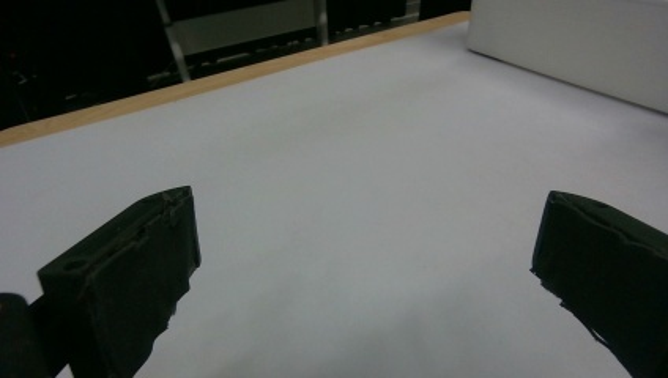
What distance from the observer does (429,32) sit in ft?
1.77

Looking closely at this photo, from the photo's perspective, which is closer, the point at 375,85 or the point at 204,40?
the point at 375,85

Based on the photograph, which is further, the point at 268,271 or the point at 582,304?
the point at 268,271

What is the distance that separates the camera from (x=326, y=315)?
0.618ft

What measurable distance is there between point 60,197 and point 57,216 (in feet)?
0.08

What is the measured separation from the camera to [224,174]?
28.9cm

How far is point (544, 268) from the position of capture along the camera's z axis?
87mm

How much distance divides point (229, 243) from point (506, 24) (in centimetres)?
40.5

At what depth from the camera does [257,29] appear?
168.7 cm

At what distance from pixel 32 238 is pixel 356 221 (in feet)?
0.76

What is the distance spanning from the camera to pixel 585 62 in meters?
0.36

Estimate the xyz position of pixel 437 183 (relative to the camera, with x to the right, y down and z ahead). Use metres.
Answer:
(0.081, -0.005, 0.268)

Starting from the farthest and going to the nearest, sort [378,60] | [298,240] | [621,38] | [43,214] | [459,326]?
[378,60]
[621,38]
[43,214]
[298,240]
[459,326]

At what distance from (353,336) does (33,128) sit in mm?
451

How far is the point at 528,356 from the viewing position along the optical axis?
0.550ft

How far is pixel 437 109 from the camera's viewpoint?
14.03 inches

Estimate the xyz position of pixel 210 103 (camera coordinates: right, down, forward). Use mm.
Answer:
(-141, -99, 389)
